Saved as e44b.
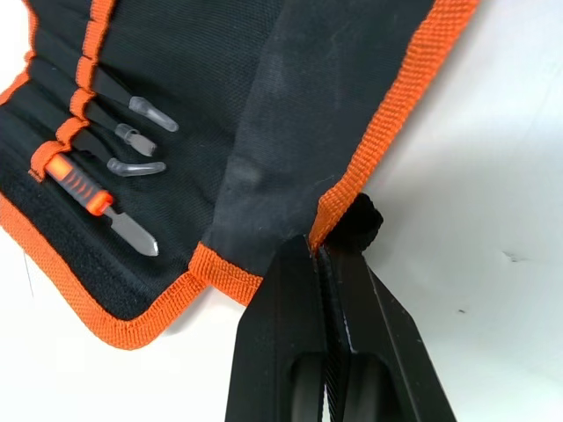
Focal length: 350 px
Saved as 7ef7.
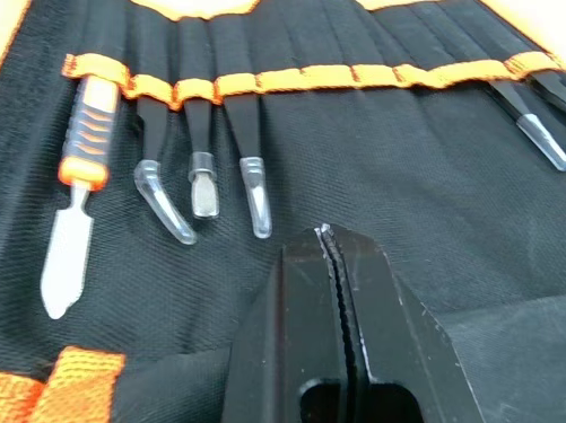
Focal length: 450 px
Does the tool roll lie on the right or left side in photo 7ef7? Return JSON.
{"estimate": "right"}
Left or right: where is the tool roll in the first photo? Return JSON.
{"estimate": "left"}
